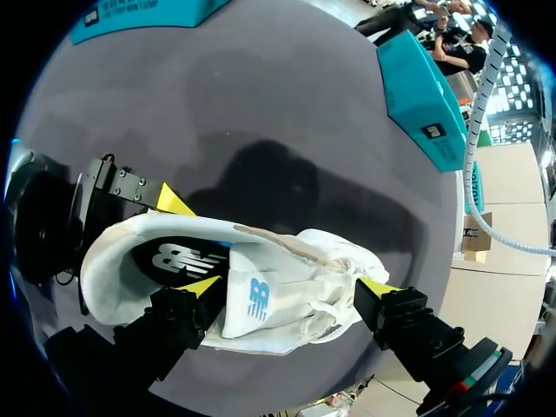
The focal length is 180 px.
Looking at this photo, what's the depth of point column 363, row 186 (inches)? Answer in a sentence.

Along the camera's viewing axis, point column 363, row 186 is 10.4 in out.

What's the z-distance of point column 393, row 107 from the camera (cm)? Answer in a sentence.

The z-distance from the camera to point column 393, row 107 is 29.6 cm.

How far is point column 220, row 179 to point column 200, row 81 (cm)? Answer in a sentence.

The direct distance between point column 220, row 179 and point column 200, row 81 works out to 13.0 cm.

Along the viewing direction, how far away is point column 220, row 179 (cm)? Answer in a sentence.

The distance between the lens and point column 220, row 179 is 17.5 cm.

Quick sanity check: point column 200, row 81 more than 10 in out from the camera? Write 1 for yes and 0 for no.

0

